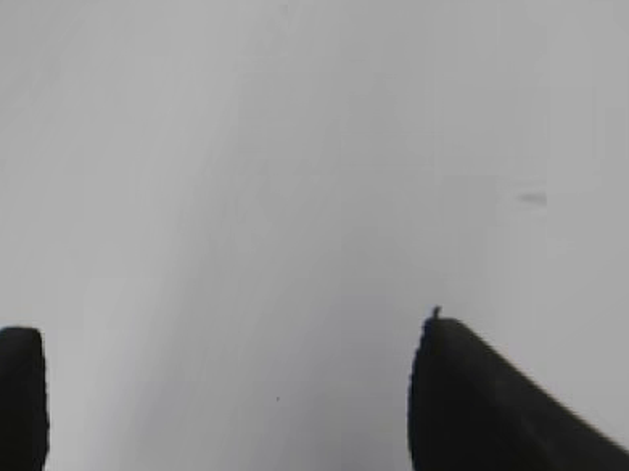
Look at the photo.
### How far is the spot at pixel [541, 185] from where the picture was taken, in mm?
about 363 mm

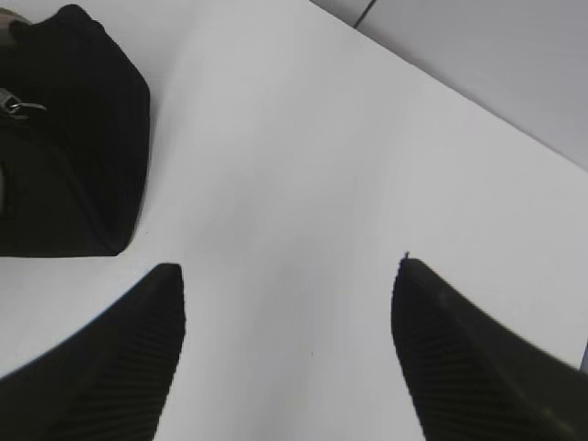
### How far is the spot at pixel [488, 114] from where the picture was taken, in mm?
about 477 mm

